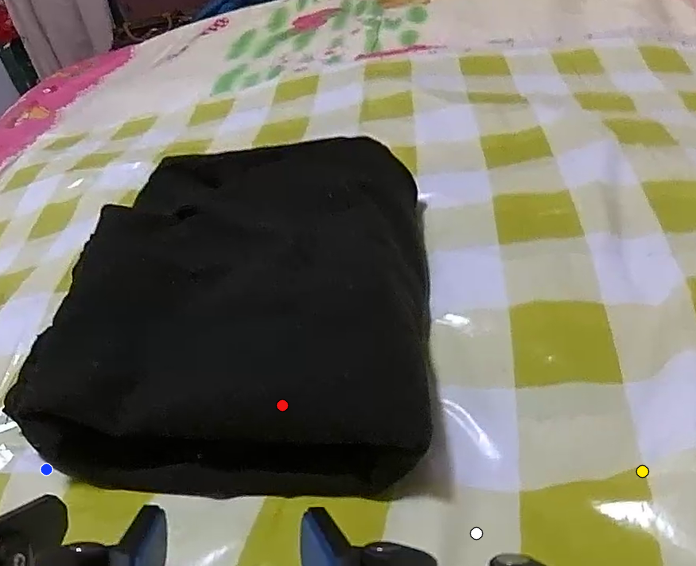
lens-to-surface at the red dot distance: 238 millimeters.
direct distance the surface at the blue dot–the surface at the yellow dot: 283 millimeters.
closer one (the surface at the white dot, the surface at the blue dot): The surface at the white dot.
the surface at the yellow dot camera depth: 202 millimeters.
